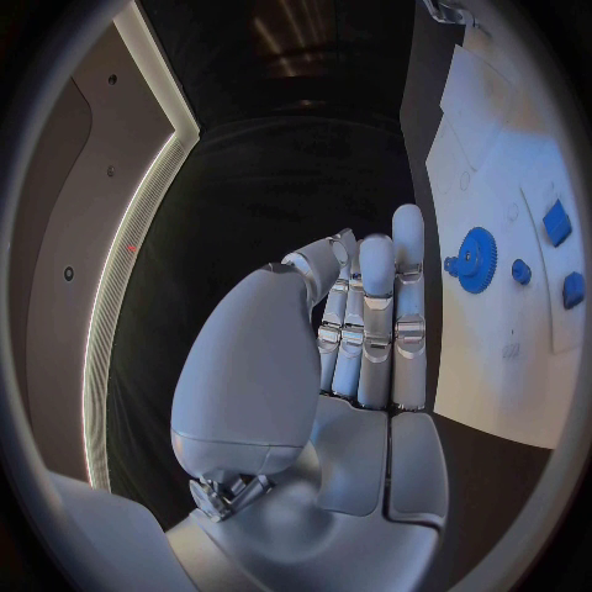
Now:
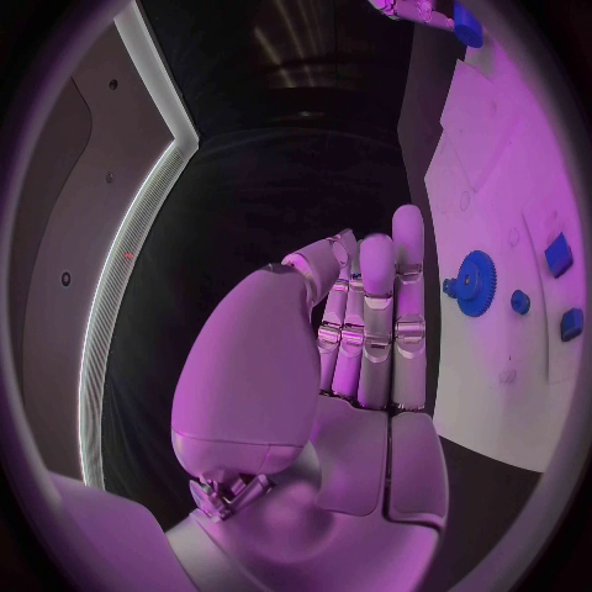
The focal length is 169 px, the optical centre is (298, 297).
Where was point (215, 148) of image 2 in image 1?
[216, 139]
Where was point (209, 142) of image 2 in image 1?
[209, 133]
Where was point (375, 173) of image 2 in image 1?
[377, 160]
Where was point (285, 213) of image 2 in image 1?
[287, 201]
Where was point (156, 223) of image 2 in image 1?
[158, 216]
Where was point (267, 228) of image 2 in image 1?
[269, 216]
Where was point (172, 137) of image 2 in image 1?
[172, 129]
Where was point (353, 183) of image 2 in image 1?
[355, 170]
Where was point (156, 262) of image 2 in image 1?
[158, 253]
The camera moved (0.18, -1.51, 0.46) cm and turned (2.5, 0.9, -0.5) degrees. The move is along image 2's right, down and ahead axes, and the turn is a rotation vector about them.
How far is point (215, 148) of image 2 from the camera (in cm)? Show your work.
Same point in image 1: (216, 139)
Lens distortion: too large to triangulate
Estimated depth ≈ 104.4 cm
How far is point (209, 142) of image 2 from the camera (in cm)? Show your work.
Same point in image 1: (209, 133)
Lens distortion: too large to triangulate
Estimated depth ≈ 111.6 cm
